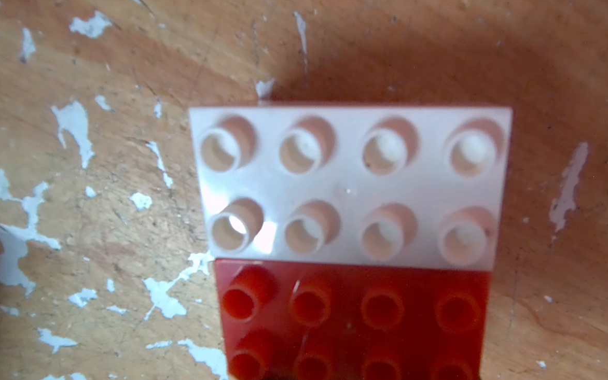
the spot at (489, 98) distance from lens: 10.2 cm
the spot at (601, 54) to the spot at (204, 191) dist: 11.8 cm
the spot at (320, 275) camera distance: 8.0 cm
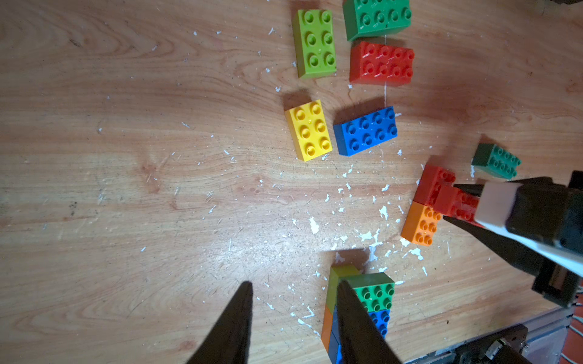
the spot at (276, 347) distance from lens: 24.6 cm
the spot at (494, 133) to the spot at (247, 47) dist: 35.8 cm
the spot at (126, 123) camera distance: 16.4 cm
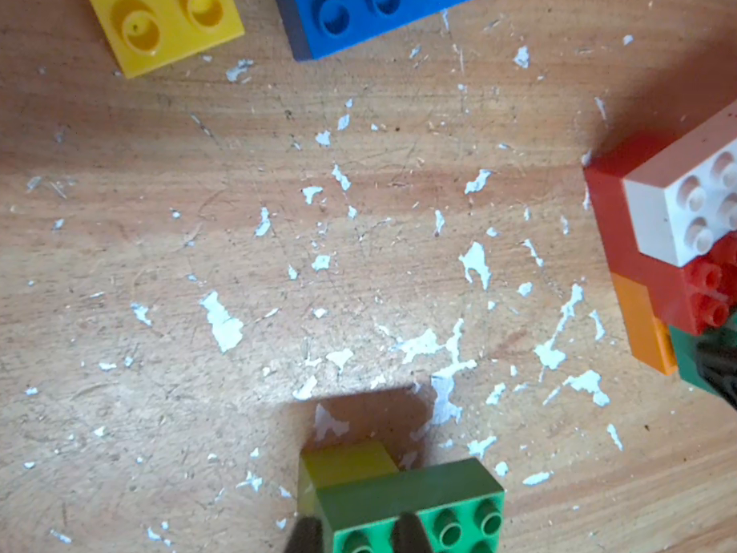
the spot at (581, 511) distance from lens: 27.7 cm
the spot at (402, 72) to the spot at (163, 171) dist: 8.1 cm
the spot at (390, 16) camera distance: 14.4 cm
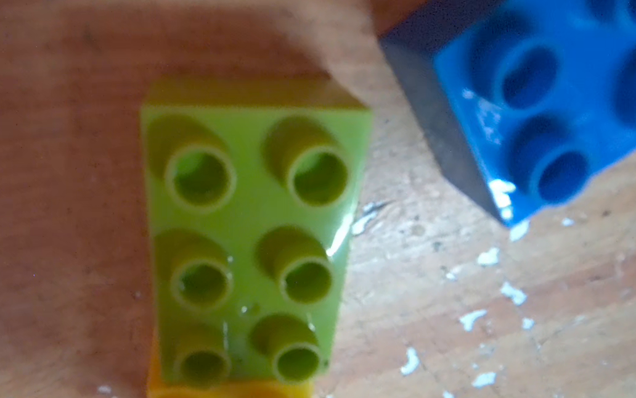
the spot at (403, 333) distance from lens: 10.8 cm
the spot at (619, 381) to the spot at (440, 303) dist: 6.8 cm
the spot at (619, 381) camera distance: 13.6 cm
